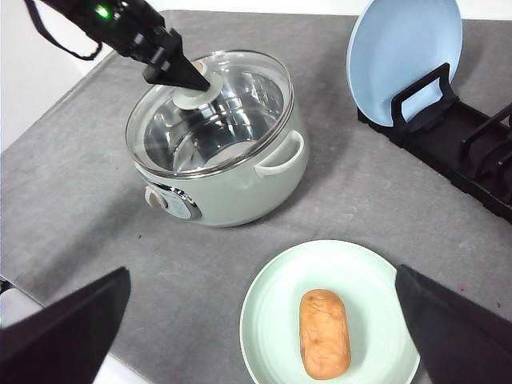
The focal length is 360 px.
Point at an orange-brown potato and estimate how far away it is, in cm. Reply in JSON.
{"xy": [324, 331], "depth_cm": 37.3}
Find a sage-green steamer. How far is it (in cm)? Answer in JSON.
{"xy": [241, 193], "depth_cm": 45.6}
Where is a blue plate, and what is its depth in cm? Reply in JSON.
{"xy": [404, 48], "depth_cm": 52.5}
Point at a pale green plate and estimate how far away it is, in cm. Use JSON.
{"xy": [276, 307], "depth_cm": 44.3}
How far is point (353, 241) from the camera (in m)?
0.48
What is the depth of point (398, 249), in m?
0.46
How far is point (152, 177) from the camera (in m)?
0.47
